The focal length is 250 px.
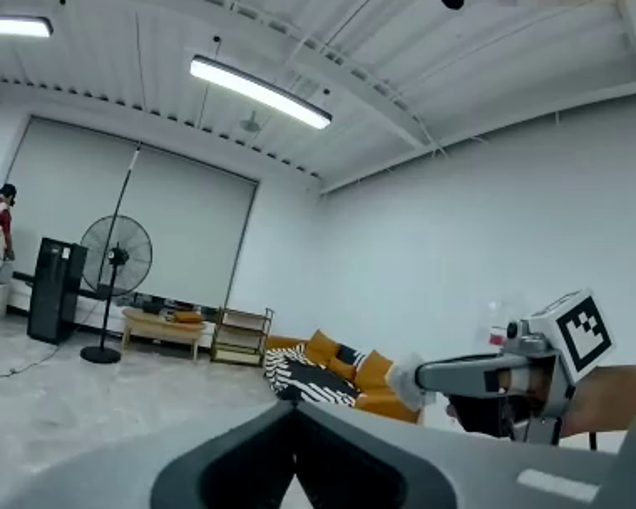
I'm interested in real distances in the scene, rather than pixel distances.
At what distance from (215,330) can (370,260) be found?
218.5 cm

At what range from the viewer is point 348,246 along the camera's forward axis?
3.27 m

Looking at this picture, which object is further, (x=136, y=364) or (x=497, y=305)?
(x=136, y=364)

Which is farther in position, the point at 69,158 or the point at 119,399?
the point at 69,158

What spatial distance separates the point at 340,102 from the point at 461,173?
4.196ft

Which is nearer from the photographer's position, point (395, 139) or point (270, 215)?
point (395, 139)

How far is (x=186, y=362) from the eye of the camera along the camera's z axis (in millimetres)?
2534

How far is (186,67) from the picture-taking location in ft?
6.47

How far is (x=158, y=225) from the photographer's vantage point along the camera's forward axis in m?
2.99

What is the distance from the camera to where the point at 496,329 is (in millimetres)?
1312

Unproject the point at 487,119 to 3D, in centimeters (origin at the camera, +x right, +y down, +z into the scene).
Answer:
(137.4, -109.4, 174.9)

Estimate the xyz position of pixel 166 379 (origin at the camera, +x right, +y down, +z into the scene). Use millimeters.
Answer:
(-1431, 1181, 1970)

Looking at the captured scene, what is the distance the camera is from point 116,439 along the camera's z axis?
3.177 ft

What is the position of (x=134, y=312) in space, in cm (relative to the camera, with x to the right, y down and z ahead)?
(-211.7, 64.7, 243.1)

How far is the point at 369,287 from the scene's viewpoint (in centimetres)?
272.1

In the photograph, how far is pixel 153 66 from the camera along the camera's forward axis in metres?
1.92

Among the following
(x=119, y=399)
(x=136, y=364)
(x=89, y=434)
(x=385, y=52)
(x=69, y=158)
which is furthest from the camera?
(x=69, y=158)

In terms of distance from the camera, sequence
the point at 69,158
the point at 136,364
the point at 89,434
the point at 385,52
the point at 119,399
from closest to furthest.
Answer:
the point at 89,434
the point at 119,399
the point at 385,52
the point at 136,364
the point at 69,158

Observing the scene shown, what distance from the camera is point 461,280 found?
1.84m

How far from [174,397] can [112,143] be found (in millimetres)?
3325

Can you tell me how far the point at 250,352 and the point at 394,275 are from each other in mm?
2131

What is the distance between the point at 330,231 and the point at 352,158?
109.7 cm

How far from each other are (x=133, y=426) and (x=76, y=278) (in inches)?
73.32
